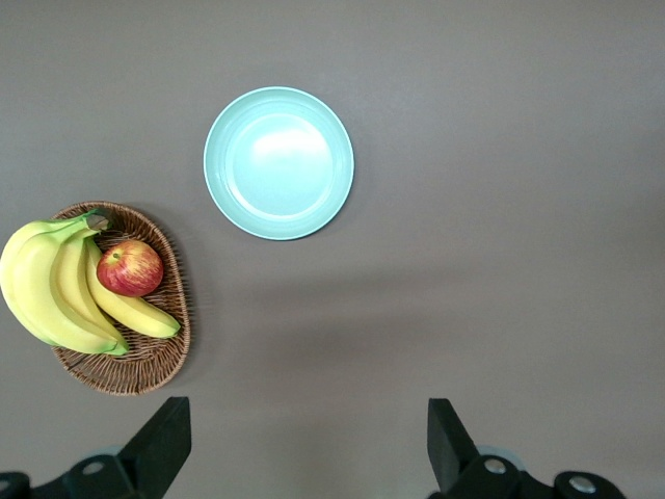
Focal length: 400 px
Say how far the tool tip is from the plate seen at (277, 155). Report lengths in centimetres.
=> 43 centimetres.
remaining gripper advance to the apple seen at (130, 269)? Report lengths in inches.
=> 14 inches forward.
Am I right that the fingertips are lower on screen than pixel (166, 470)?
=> No.
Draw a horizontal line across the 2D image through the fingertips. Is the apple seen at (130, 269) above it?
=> Yes.
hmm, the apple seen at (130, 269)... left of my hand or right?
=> That's left.
